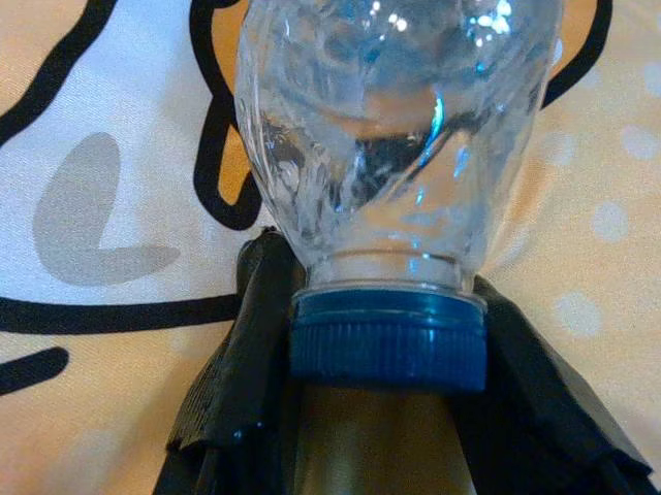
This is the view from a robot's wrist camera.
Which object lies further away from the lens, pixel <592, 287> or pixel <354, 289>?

pixel <592, 287>

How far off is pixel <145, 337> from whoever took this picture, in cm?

9.3 cm

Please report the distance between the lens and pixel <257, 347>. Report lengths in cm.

6.2 cm

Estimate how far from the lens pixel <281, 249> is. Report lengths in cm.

8.8 cm

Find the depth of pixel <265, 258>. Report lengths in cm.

8.6 cm

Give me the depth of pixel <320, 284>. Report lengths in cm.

7.0 cm

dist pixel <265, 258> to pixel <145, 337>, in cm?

3.4 cm

